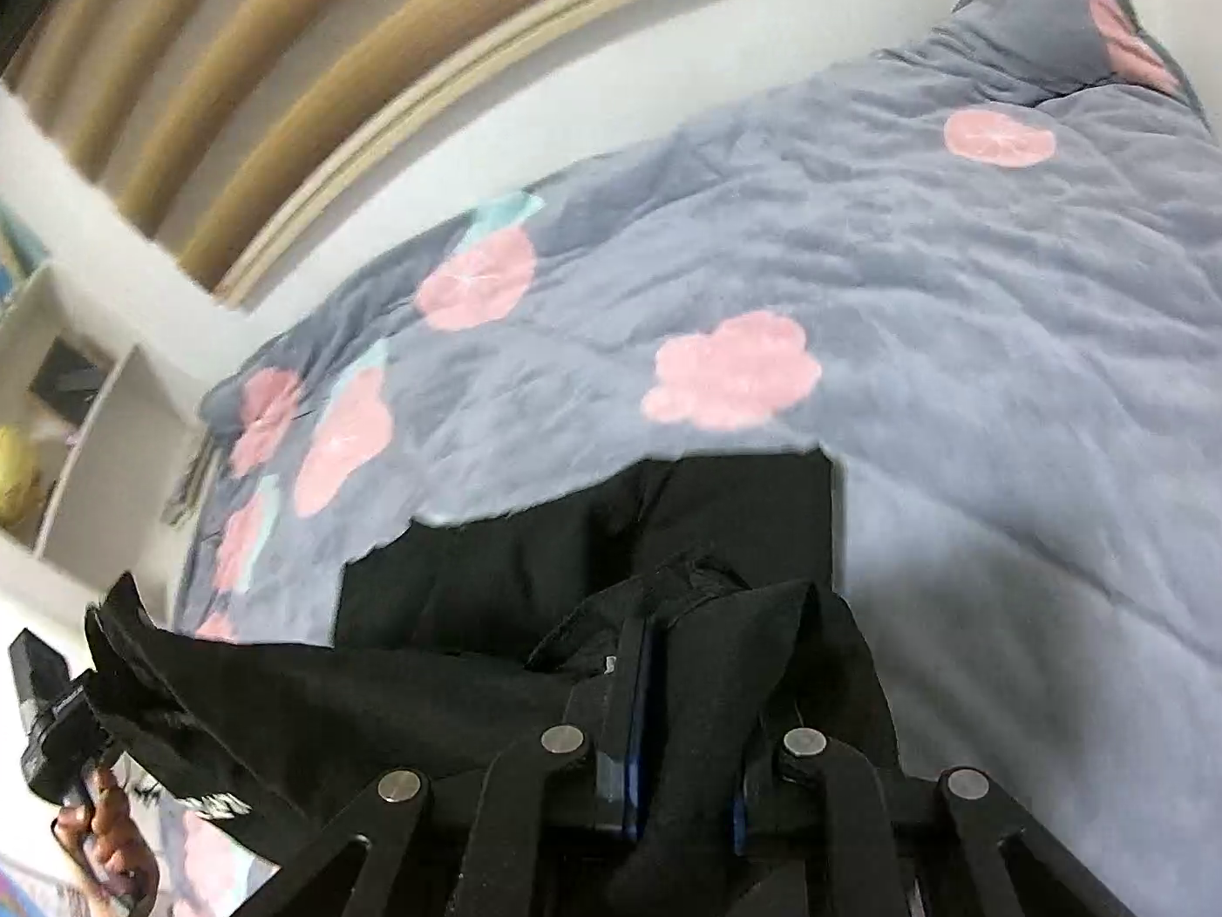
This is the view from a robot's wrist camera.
1. Would you say the large pink flower near (734, 376) is wider than 0.09 metres?
A: Yes
B: No
A: Yes
2. How long would a straight line from the grey fleece blanket near (980, 261) to the large pink flower near (734, 376) be?
A: 0.235 metres
B: 0.119 metres
C: 0.167 metres
A: 0.235 metres
3. The large pink flower near (734, 376) — depth?
A: 0.244 metres
B: 0.421 metres
C: 0.142 metres
B: 0.421 metres
4. please estimate depth for the grey fleece blanket near (980, 261)
A: 0.363 metres
B: 2.585 metres
C: 0.698 metres
D: 1.343 metres
A: 0.363 metres
